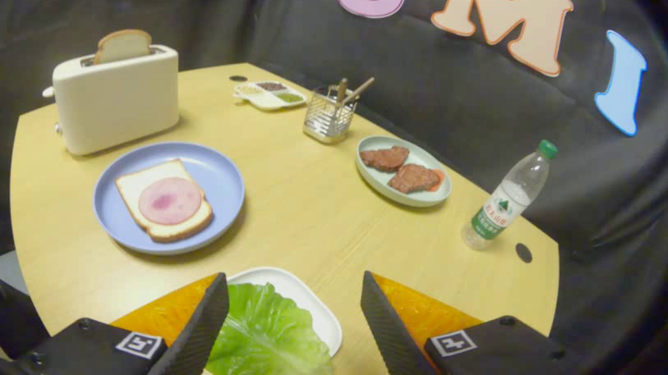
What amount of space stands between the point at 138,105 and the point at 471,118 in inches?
29.60

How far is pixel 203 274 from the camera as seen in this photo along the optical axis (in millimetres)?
265

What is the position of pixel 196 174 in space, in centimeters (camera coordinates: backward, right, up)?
(-35.4, -19.7, 2.0)

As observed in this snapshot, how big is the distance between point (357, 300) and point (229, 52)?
1068 millimetres

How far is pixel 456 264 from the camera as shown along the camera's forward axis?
0.376 m

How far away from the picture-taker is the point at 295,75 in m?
0.924

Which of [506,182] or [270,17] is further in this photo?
[270,17]

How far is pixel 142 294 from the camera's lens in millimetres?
214

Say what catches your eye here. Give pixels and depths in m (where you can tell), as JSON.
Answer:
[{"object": "white tray", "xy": [319, 313], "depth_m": 0.264}, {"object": "green lettuce leaf", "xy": [266, 341], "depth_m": 0.209}, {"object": "water bottle", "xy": [507, 196]}, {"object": "pale green plate", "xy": [427, 198], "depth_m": 0.469}, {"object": "wire utensil holder", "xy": [330, 114]}, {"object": "cream toaster", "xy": [116, 99], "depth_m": 0.286}]

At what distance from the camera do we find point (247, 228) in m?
0.336

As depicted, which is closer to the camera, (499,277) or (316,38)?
(499,277)

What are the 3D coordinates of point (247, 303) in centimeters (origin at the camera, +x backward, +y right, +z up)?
(-23.6, -8.2, -13.4)

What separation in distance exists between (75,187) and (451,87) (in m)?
0.857

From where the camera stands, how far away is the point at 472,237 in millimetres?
402

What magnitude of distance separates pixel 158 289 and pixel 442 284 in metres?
0.363

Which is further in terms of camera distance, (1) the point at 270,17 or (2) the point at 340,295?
(1) the point at 270,17

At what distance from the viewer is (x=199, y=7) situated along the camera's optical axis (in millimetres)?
647

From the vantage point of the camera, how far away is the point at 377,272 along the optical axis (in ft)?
1.100
